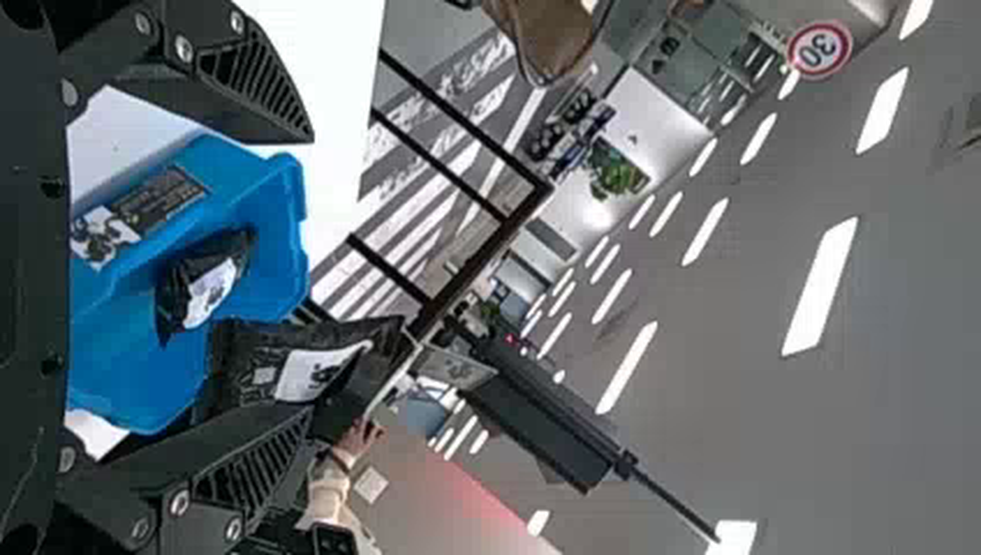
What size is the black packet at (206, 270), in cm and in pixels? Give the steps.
True size ≈ 12.3 cm
Endpoints: (157, 328), (241, 230)
Apparent size = √((241 - 157)² + (328 - 230)²) = 129 px
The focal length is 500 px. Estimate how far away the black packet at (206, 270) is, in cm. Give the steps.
Depth = focal length · true size / apparent size = 500 · 12.3 / 129 = 47.7 cm
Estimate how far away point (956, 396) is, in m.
2.046
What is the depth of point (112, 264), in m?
0.322
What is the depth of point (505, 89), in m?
4.278
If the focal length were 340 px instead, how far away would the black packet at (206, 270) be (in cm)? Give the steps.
Depth = focal length · true size / apparent size = 340 · 12.3 / 129 = 32.4 cm
